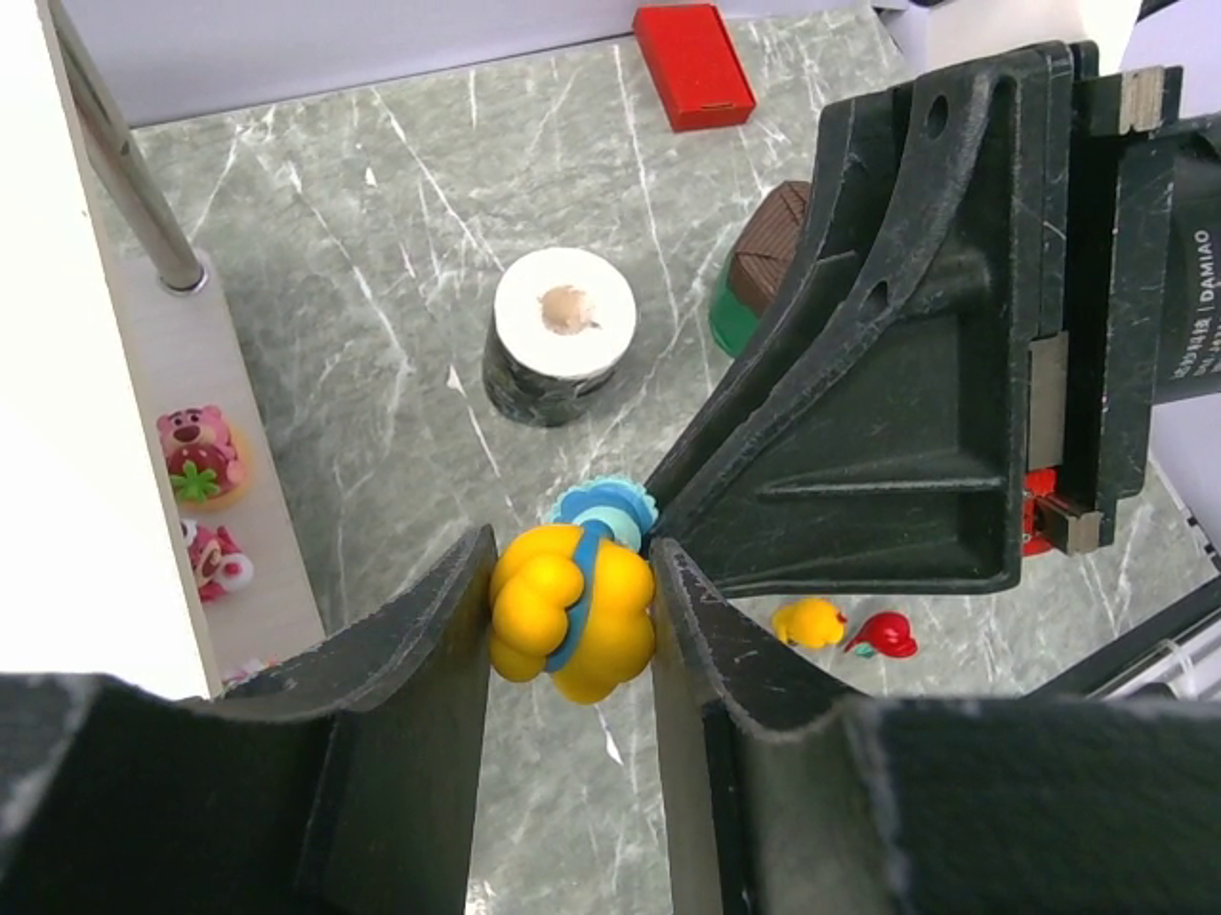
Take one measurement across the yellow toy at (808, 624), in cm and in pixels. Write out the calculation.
Physical size ≈ 5.6 cm
Edge pixels: (773, 624), (846, 624)
Apparent size = 846 - 773 = 73 px
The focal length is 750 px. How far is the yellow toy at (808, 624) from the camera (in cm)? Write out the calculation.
Depth = focal length · physical size / apparent size = 750 · 5.6 / 73 = 57.5 cm
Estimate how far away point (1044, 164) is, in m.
0.124
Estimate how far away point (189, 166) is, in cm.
59.4
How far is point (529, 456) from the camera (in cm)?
58.4
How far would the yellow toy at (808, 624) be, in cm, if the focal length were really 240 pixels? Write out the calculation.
Depth = focal length · physical size / apparent size = 240 · 5.6 / 73 = 18.4 cm
